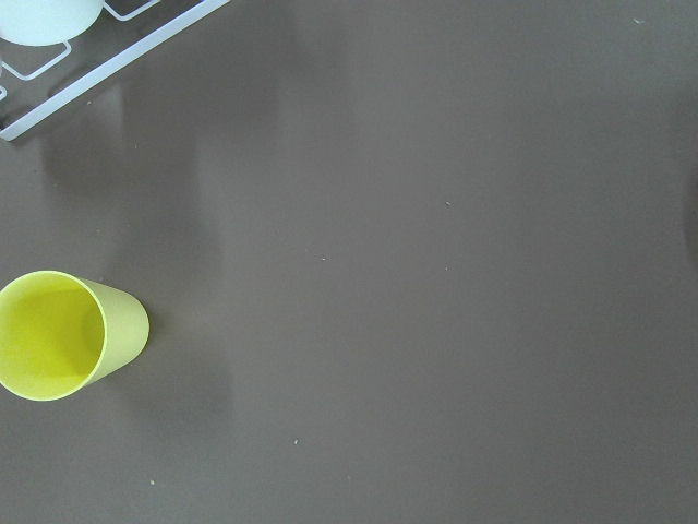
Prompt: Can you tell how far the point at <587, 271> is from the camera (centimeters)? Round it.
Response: 37 cm

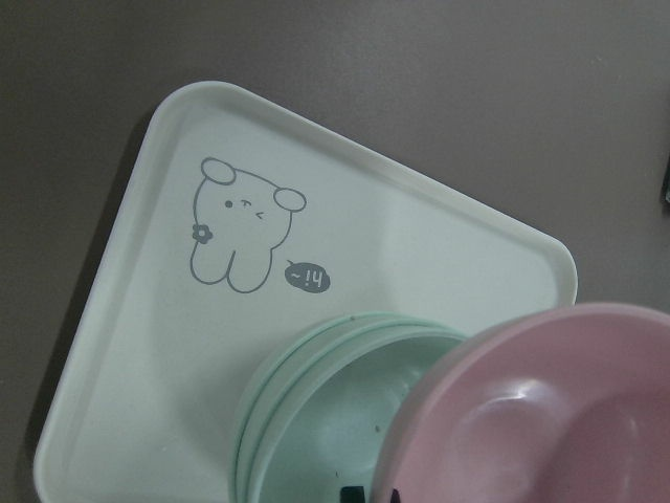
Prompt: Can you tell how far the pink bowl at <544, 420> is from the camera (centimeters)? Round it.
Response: 20 cm

